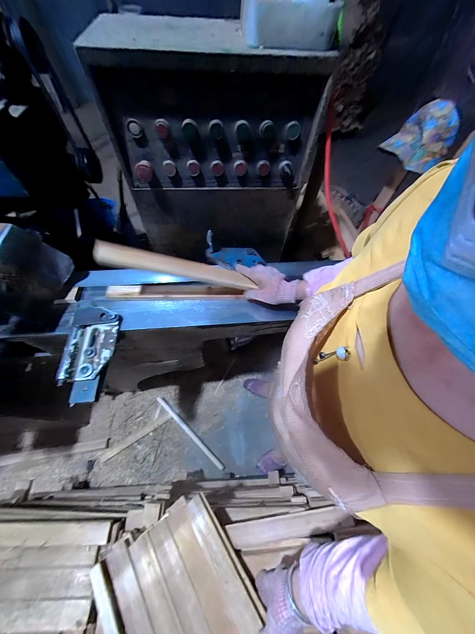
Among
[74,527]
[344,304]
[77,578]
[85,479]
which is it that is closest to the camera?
[344,304]

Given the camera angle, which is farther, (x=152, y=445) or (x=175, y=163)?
(x=152, y=445)

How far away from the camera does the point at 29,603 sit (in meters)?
0.458

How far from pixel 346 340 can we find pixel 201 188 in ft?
1.682

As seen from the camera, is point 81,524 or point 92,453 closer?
point 81,524

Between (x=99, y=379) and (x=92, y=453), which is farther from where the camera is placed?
(x=92, y=453)

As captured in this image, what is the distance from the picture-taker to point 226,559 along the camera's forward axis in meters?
0.468

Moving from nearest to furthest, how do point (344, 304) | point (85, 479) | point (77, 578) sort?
1. point (344, 304)
2. point (77, 578)
3. point (85, 479)

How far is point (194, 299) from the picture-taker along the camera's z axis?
25.39 inches

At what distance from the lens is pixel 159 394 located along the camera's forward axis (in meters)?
1.243

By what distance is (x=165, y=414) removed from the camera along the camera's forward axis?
1.204 metres

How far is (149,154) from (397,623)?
2.567 ft

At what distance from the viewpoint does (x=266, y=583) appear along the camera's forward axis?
18.28 inches

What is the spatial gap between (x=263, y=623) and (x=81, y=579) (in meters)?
0.397

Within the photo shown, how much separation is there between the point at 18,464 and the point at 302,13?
1.860 metres

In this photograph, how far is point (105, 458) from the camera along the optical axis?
1.092 meters

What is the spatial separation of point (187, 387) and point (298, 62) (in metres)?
1.302

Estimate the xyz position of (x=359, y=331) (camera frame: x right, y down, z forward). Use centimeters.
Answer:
(12.8, 1.5, 23.0)

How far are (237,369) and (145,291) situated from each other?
0.834 m

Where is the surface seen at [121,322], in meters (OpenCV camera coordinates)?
(-0.320, 0.013, 0.598)

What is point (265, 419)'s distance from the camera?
1196 mm

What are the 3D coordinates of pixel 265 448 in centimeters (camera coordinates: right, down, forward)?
(14.2, 68.2, 113.7)

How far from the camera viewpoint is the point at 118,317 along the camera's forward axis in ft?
1.976
